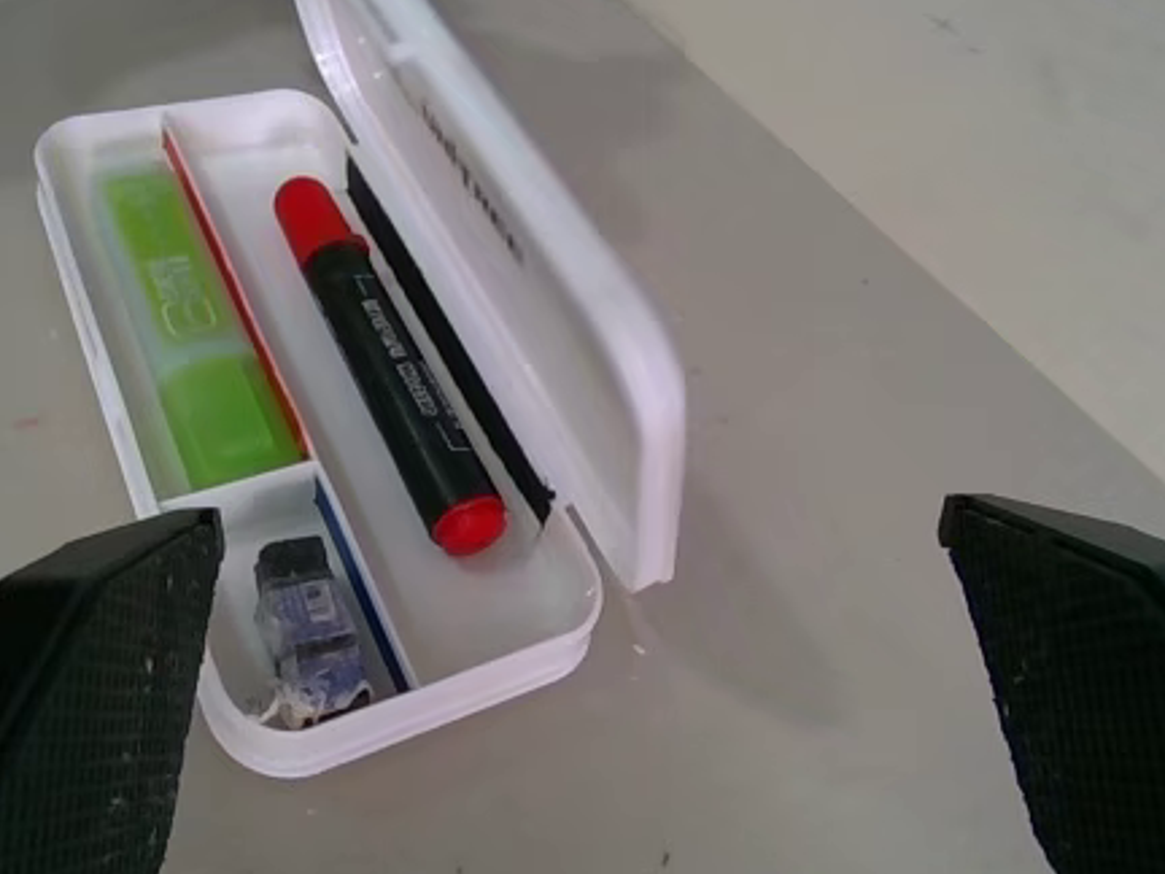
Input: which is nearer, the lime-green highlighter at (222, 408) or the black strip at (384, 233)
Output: lime-green highlighter
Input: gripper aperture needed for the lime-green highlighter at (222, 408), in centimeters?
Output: 2.4
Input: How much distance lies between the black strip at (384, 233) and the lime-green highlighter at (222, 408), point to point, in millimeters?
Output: 76
